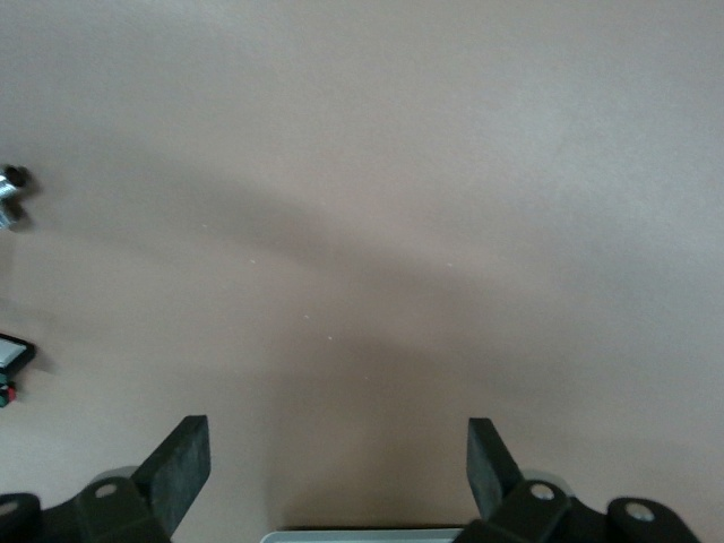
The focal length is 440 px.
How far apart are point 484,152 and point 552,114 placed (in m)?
0.049

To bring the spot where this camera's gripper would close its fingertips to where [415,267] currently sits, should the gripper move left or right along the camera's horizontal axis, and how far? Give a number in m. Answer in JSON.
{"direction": "right", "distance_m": 0.048}

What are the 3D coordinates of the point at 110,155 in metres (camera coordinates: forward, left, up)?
(0.299, 0.175, 0.083)

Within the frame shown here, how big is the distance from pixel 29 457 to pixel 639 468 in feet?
1.840

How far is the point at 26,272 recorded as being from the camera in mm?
331

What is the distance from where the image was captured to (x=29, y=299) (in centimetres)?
34.0

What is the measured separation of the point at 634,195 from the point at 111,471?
0.499 meters

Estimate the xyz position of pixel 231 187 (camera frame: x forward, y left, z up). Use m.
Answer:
(0.307, 0.094, 0.062)

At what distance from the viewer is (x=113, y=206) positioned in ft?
1.024

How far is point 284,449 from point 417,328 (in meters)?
0.169

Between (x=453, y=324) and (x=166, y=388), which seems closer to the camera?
(x=453, y=324)

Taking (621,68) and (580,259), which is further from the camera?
(580,259)

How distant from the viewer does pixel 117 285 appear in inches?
13.20

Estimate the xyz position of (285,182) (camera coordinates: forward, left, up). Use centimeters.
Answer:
(30.5, 5.6, 6.5)

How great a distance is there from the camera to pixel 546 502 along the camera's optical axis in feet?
0.331

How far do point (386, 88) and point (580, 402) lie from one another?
0.986ft

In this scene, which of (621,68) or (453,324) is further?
(453,324)

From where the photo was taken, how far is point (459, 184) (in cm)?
30.6

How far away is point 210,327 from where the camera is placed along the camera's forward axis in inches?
13.70

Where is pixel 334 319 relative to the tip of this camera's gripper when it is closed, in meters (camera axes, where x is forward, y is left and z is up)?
(0.181, 0.014, 0.028)

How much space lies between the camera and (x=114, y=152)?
29.8 cm

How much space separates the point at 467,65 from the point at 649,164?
14.5cm

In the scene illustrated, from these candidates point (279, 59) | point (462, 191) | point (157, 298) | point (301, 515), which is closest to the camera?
point (279, 59)

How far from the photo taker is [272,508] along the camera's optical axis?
16.60 inches

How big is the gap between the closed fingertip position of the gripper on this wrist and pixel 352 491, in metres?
0.286

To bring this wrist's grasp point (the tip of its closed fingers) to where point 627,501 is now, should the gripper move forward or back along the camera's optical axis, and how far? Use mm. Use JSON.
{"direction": "back", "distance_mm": 62}

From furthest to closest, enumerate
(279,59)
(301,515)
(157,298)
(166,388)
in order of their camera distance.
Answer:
(301,515) → (166,388) → (157,298) → (279,59)
